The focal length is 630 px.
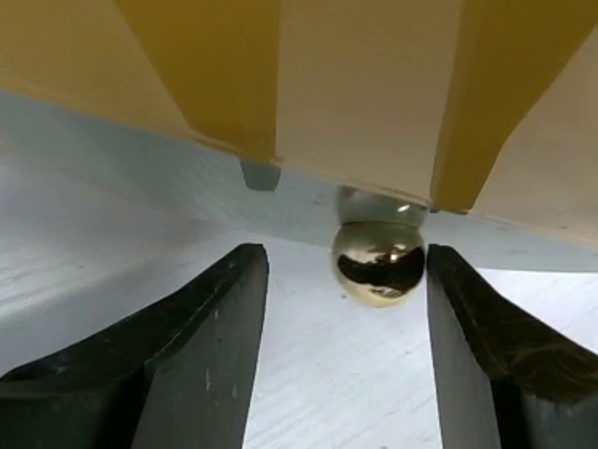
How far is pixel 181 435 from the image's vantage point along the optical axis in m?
0.094

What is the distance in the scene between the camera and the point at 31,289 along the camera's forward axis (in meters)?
0.160

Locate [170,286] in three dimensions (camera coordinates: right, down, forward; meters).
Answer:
(-0.035, 0.017, 0.181)

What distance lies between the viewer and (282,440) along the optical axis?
196 millimetres

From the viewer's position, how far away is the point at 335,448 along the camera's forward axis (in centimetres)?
20.7

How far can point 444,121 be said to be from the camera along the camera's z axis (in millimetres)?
81

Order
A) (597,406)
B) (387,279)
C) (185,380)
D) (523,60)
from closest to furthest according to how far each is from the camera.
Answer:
(597,406)
(523,60)
(185,380)
(387,279)

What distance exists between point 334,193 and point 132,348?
57 millimetres

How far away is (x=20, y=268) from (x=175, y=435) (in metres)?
0.087

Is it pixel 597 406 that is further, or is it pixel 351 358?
pixel 351 358

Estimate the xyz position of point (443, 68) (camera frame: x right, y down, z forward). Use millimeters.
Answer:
(16, -17, 68)

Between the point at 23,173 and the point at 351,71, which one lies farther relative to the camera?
the point at 23,173

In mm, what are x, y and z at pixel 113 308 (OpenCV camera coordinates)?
(-48, 22, 171)

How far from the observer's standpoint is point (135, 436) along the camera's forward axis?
7.6 cm

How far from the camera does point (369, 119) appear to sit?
83 millimetres

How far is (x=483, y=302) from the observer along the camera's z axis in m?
0.103

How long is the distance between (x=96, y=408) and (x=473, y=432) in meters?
0.047

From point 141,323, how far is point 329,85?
0.048 metres

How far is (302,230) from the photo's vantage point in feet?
0.587

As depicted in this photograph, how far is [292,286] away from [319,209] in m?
0.061

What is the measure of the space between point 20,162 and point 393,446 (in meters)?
0.150

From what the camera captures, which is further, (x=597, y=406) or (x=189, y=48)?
(x=189, y=48)

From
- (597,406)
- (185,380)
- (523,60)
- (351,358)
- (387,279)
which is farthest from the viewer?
(351,358)
